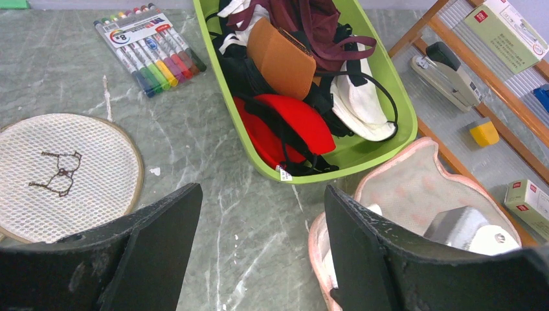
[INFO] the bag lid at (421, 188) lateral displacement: 25.8 centimetres to the right
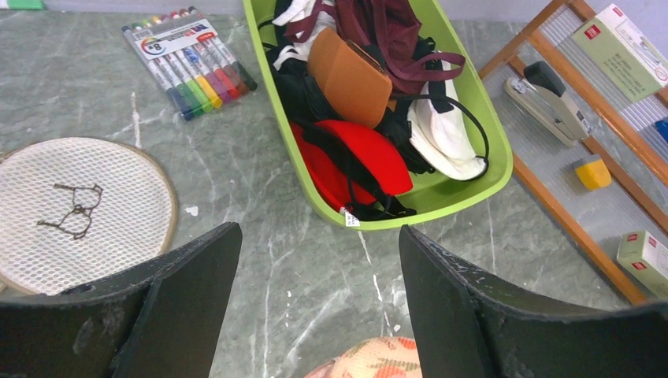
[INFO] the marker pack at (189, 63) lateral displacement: 17.1 centimetres to the left
